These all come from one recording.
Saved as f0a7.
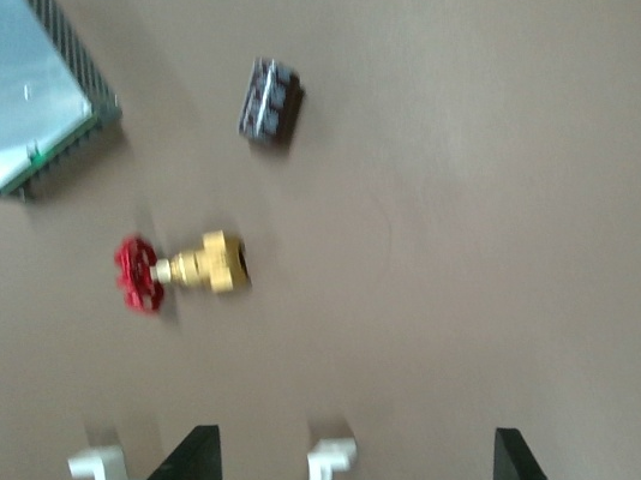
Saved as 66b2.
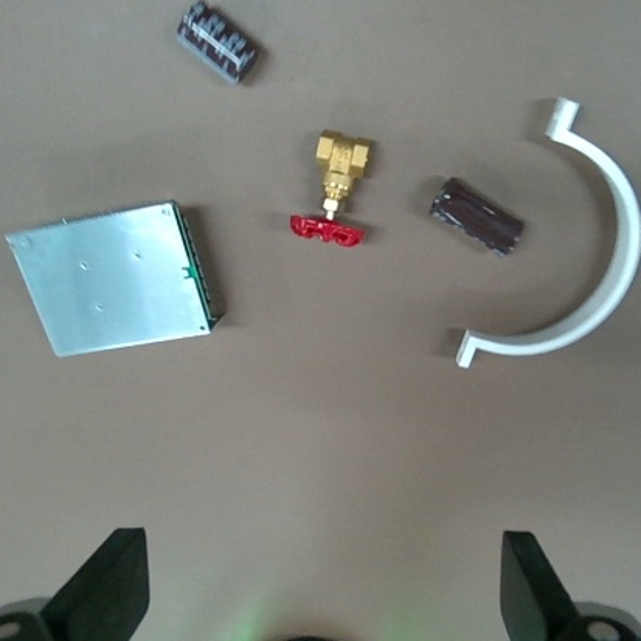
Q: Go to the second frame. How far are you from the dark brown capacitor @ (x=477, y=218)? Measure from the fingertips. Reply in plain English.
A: My estimate: 11.9 inches.
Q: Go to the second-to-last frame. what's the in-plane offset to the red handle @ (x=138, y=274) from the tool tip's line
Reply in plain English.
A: I'd say 5.8 inches left and 2.1 inches up.
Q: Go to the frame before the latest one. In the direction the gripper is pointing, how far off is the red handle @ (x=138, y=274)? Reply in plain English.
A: Roughly 5.3 inches ahead of the tips.
